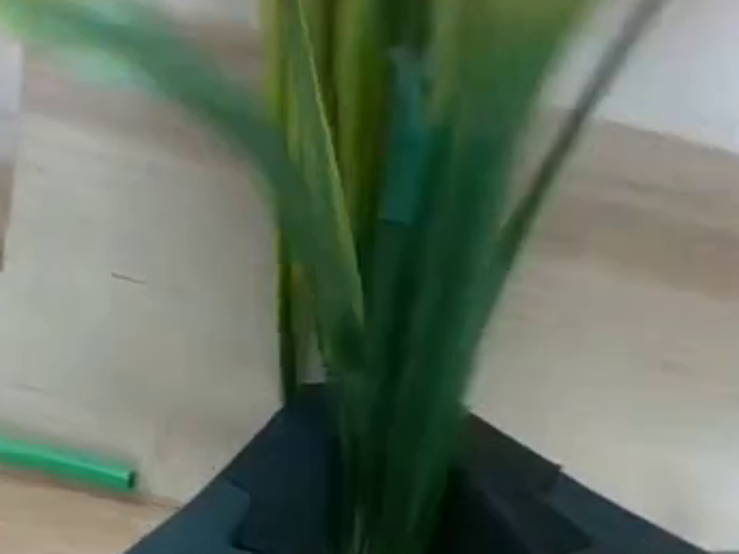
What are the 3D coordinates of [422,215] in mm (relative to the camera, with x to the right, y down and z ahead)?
(7, -8, 93)

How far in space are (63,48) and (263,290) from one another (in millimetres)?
44

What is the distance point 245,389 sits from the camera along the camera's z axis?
0.356 ft

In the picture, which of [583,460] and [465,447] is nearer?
[465,447]

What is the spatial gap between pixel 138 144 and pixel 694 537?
10.2 cm

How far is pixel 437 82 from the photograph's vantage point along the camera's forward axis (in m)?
0.091

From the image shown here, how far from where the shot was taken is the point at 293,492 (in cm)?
6.9

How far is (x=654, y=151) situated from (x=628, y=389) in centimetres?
3.4

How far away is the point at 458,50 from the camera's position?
90mm

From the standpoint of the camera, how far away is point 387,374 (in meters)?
0.096

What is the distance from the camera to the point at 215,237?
9.9 cm

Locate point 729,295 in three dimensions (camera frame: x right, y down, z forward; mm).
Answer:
(51, 3, 103)

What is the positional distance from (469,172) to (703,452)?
0.056 metres

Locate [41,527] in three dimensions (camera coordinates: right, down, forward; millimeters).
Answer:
(-57, 44, 116)

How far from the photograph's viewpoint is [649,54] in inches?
3.75

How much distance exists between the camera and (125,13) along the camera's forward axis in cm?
9.4

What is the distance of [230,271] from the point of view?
0.100 metres

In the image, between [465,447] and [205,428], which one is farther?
[205,428]

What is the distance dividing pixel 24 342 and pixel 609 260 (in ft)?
0.297

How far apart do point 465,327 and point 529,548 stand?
0.130ft
